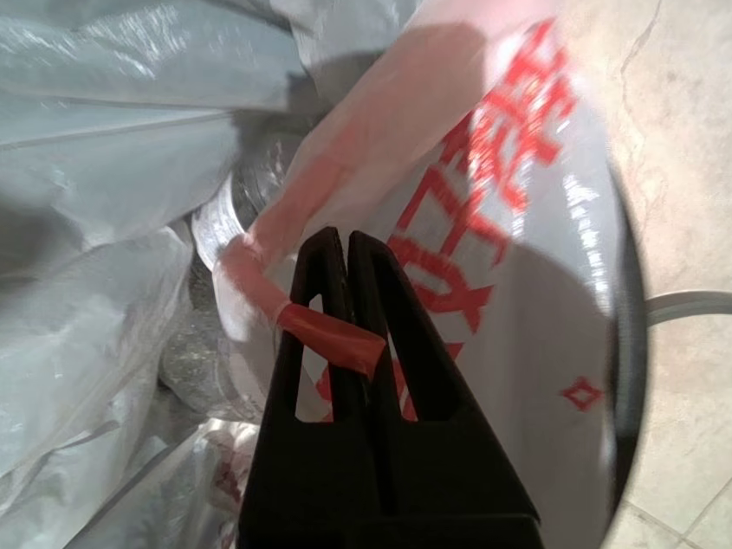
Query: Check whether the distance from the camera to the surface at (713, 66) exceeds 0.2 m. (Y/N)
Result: Y
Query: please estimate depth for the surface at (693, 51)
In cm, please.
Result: 38.7 cm
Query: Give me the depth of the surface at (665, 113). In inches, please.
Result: 15.5 in
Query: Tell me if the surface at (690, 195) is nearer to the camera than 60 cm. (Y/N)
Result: Y
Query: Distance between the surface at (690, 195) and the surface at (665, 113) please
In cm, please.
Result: 5.8 cm
